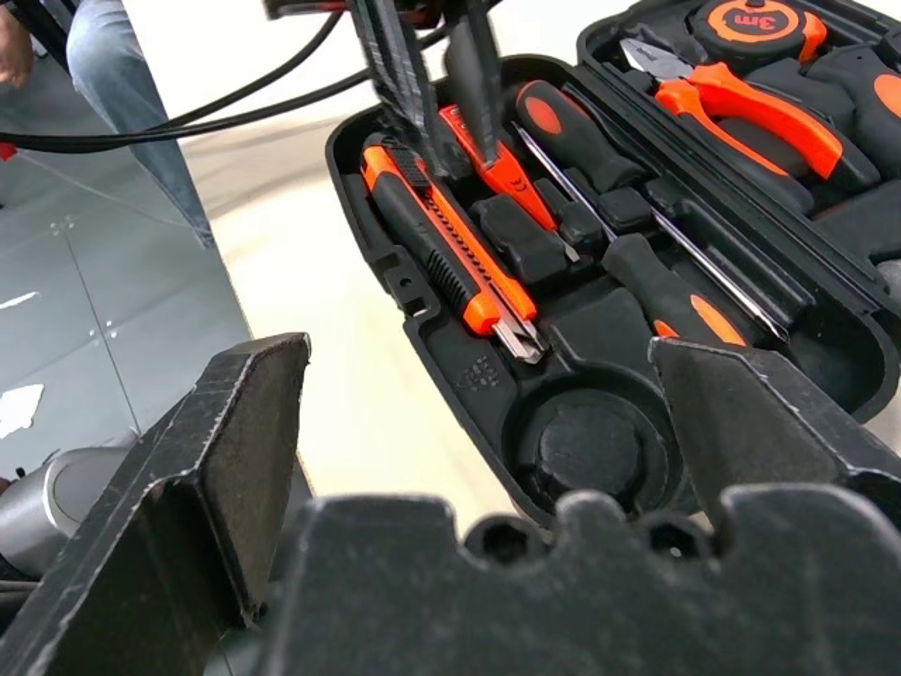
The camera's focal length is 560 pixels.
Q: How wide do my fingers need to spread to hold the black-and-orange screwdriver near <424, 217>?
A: 2.6 centimeters
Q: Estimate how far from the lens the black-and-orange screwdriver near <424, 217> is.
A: 24.1 centimeters
